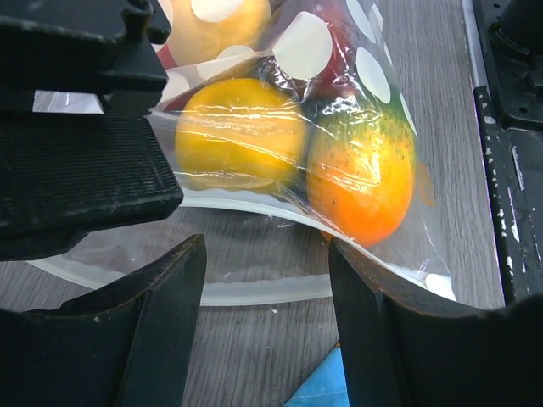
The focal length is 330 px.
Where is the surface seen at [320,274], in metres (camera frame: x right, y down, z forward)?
(0.028, 0.040, 0.192)

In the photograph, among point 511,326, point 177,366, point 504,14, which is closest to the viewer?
point 511,326

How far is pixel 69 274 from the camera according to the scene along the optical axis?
18.5cm

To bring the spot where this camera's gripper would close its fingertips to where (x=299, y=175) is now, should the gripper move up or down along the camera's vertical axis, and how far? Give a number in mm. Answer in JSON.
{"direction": "up", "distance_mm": 30}

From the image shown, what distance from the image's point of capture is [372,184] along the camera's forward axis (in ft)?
0.498

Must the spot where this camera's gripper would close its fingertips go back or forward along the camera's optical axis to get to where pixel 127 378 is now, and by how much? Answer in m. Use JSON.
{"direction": "back", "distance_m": 0.080}

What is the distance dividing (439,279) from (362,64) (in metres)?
0.126

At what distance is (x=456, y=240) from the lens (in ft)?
0.676

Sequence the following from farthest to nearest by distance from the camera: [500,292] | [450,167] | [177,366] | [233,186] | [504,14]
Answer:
[504,14], [450,167], [500,292], [233,186], [177,366]

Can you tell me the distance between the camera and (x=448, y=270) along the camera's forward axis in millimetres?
196

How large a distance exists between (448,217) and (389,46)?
0.172 metres

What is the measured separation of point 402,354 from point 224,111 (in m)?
0.125

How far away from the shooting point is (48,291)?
18.3cm

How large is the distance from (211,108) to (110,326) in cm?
11.6

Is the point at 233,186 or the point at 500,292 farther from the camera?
the point at 500,292

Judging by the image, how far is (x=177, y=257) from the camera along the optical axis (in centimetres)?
11.3

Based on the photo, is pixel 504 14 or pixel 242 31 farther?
pixel 504 14

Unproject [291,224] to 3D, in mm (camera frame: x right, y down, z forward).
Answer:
(12, 12, 207)

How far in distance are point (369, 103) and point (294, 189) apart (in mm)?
54

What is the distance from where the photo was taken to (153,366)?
0.083 m

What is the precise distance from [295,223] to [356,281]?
10.8cm

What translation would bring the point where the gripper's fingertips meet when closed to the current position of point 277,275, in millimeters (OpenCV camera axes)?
(6, 24, 42)

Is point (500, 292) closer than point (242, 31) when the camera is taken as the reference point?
No

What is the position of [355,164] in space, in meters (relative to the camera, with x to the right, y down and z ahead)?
(0.038, -0.019, 0.152)

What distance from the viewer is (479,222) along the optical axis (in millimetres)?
213

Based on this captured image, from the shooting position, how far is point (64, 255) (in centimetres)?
19.3

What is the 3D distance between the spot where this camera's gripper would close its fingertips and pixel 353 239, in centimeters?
4.1
